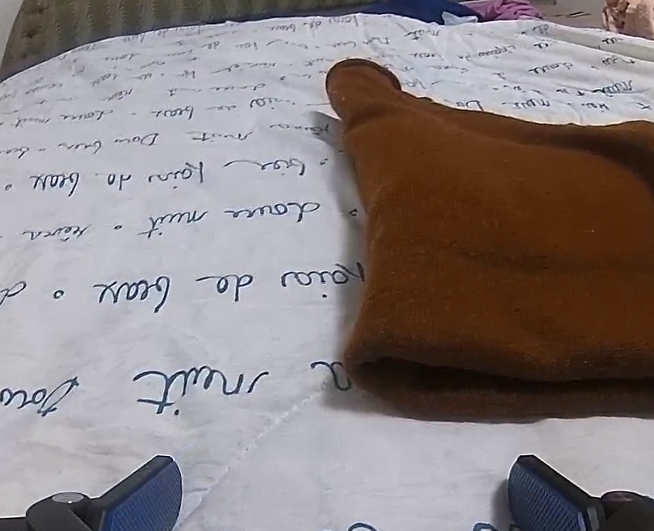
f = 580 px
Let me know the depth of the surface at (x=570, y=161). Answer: 26.5 cm from the camera.
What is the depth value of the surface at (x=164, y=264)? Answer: That's 25.7 cm.
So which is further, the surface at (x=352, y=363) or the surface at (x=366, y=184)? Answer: The surface at (x=366, y=184).
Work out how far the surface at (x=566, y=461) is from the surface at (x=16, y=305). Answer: Approximately 22.5 cm.
